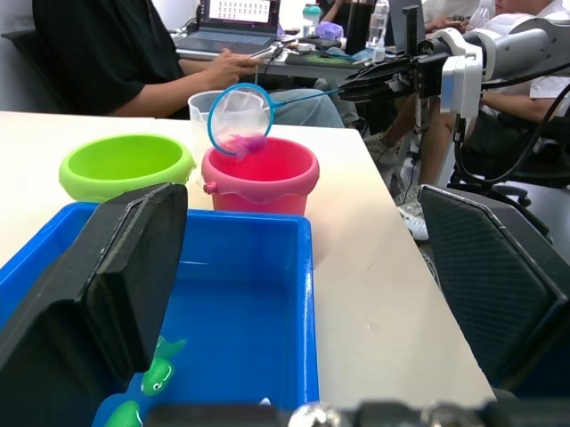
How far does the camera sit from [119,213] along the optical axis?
0.069 m

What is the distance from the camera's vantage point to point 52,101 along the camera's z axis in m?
0.853

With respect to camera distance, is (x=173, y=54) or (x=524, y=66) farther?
(x=173, y=54)

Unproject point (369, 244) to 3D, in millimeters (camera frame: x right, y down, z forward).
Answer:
(95, 34, 384)

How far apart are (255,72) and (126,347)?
3.603 feet

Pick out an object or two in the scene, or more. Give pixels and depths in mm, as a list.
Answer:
- pink fish [239, 142]: 356 mm

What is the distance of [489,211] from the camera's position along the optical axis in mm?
71

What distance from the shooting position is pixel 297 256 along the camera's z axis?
9.73 inches

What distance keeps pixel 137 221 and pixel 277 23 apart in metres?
1.547

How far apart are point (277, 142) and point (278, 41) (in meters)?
1.192

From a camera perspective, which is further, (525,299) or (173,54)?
(173,54)

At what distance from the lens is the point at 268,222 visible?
0.898 ft

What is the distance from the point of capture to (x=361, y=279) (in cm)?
33.7

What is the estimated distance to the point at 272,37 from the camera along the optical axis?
4.693 ft

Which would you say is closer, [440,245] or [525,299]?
[525,299]

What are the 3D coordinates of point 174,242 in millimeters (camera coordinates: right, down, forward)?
(-27, 7, 87)

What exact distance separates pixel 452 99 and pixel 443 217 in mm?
255

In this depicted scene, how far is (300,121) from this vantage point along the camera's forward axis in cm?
95.2
